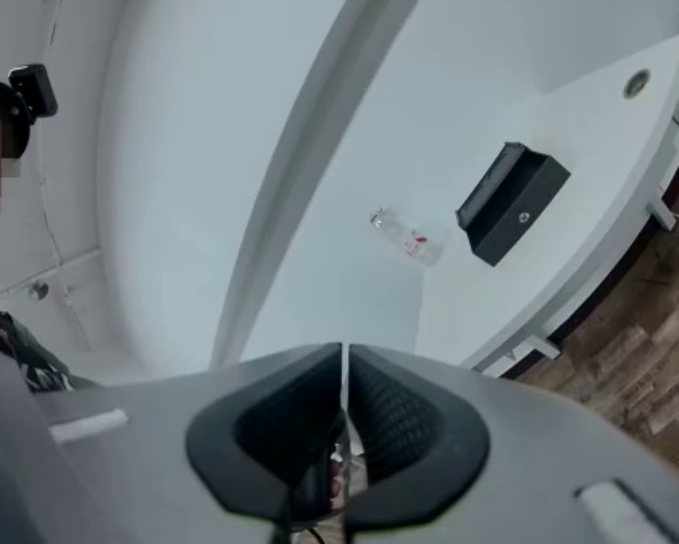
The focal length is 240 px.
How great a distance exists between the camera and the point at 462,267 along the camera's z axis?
1.977ft

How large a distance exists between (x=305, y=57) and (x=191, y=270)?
120.4 centimetres

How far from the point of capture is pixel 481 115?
0.615m

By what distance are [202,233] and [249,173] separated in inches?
17.86

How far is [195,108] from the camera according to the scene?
2.670 ft

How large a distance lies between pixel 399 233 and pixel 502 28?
0.807 metres

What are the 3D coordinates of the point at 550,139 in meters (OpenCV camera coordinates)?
(0.496, -0.286, 0.400)

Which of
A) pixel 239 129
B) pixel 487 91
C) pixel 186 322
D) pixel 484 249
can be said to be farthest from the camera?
pixel 186 322

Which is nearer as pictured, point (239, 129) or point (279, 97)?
point (279, 97)

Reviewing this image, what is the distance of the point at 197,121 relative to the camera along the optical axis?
84.0cm

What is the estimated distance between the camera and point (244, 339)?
1.580m

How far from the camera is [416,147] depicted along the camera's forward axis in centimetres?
73.5

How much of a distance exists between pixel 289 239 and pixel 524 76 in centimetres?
111.1

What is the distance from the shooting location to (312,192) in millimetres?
945

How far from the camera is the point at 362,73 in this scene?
67.2 centimetres

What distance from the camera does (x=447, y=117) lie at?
65.5 cm

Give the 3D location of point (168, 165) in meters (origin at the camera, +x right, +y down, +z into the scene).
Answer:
(-0.876, -0.505, 1.011)

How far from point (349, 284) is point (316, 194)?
41.7 cm

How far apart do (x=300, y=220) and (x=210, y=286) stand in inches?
25.73

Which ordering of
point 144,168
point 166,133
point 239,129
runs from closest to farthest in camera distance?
point 239,129
point 166,133
point 144,168

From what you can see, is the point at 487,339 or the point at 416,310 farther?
the point at 416,310

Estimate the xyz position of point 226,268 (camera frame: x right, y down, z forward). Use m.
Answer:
(-0.546, -0.004, 1.130)
